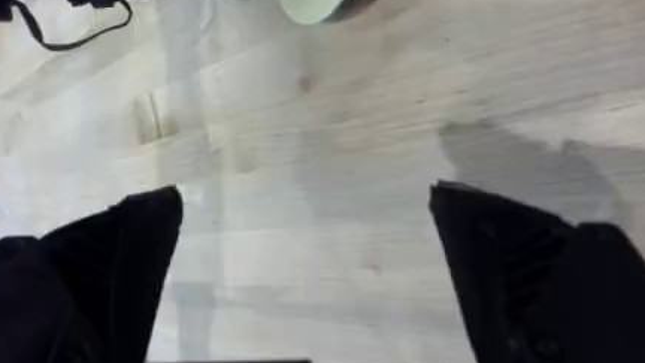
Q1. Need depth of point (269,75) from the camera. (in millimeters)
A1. 394

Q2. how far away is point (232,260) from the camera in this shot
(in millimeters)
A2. 459

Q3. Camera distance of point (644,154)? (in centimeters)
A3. 24.0

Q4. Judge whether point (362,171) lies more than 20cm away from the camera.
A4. yes

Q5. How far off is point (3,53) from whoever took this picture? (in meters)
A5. 0.779

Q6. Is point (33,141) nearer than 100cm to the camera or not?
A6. yes

